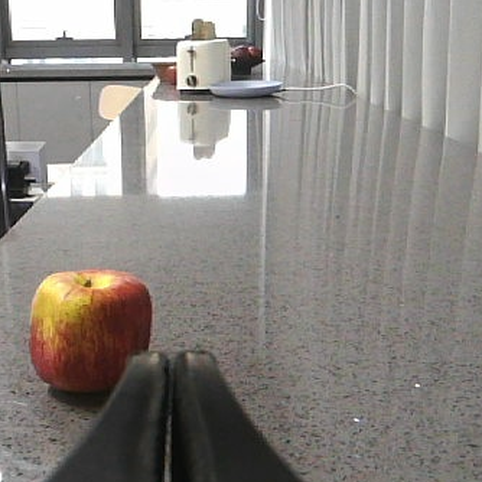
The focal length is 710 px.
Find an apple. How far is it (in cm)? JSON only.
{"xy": [90, 329], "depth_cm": 39.1}
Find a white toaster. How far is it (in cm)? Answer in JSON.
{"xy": [207, 62], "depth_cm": 233.4}
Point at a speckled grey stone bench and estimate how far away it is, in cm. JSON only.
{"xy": [390, 335], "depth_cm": 49.3}
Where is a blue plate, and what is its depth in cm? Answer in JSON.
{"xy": [247, 87], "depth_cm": 218.2}
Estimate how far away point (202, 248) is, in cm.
69.9
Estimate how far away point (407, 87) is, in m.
1.610
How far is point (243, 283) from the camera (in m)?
0.601
